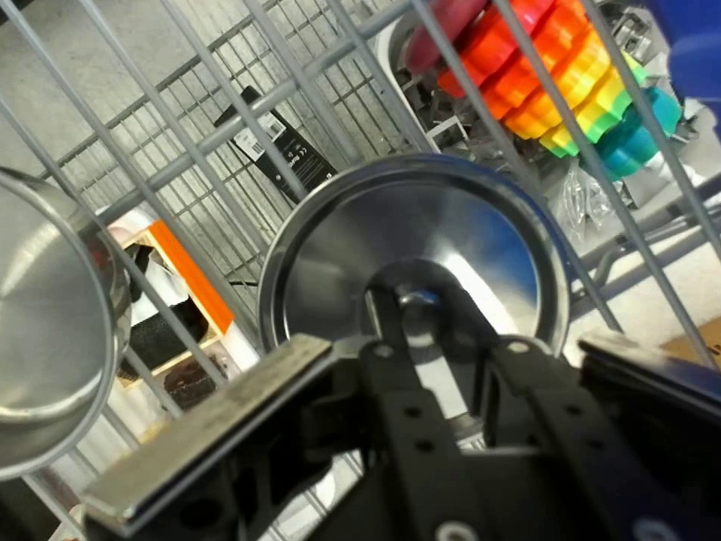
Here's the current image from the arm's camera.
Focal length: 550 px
the knob at pixel (420, 310) depth from viewpoint	0.169 metres
the knob at pixel (420, 310) / the lid at pixel (411, 234) distance	0.027 metres
estimated depth of the lid at pixel (411, 234)	0.181 metres
the surface at (313, 145) depth estimate	0.680 metres
the surface at (429, 355) range from camera	0.176 metres
farther target (the surface at (307, 267), the surface at (629, 120))	the surface at (629, 120)
distance from the surface at (241, 247) to the surface at (429, 355)	0.653 metres
the surface at (306, 178) z distance from camera	0.619 metres
